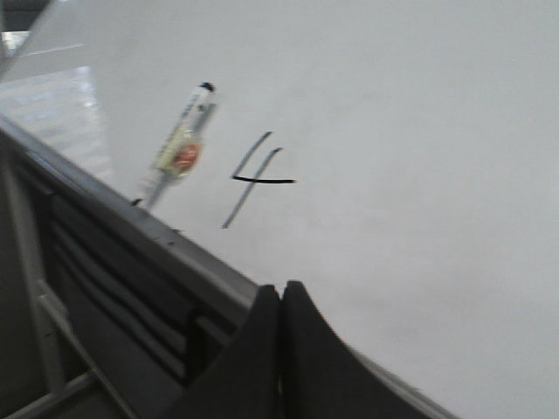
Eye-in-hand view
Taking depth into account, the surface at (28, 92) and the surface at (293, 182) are 53.5 cm apart.
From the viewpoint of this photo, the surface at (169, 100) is 46.3 cm away.
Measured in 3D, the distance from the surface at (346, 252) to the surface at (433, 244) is 5.7 cm.
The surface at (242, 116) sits 39.5 cm from the camera.
